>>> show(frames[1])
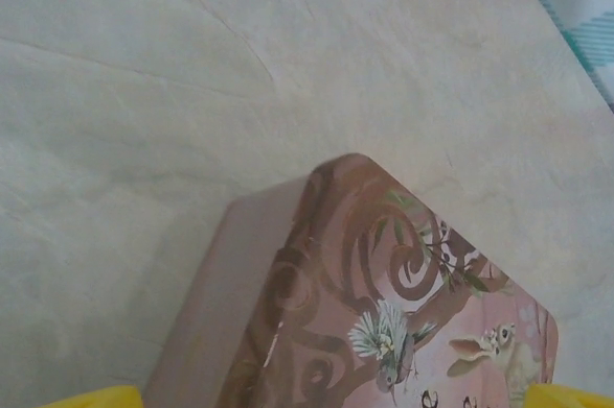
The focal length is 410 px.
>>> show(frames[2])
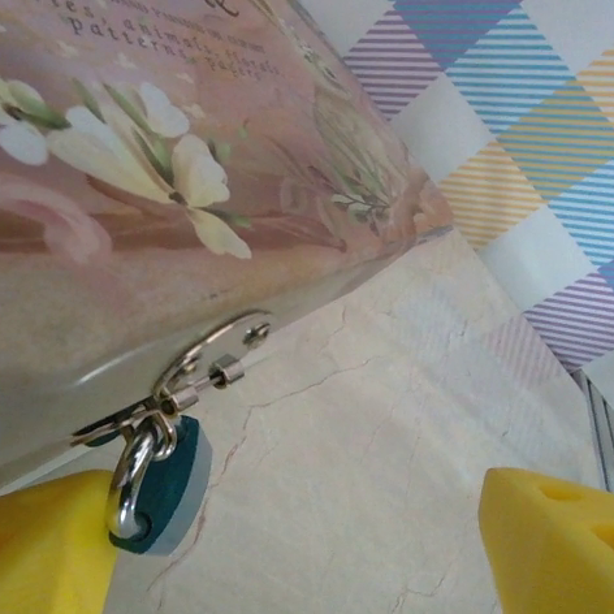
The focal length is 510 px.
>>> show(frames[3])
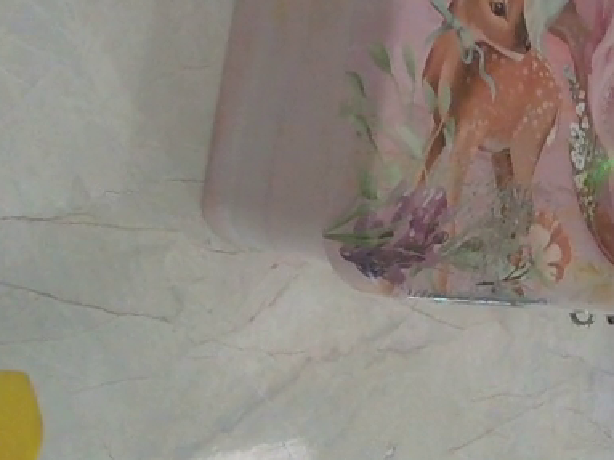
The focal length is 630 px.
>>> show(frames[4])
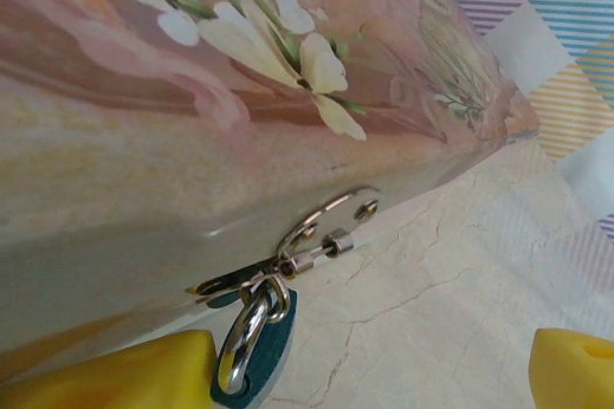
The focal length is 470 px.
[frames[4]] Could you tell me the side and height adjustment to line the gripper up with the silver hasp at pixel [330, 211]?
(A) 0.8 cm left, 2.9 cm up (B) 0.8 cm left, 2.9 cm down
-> A
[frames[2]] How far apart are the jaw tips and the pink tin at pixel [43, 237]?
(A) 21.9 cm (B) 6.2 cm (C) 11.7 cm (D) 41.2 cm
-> B
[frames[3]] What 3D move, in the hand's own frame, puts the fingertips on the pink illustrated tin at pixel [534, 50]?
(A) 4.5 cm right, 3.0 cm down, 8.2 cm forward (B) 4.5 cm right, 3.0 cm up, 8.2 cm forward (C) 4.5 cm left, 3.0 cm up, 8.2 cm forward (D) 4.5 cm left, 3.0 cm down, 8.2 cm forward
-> B
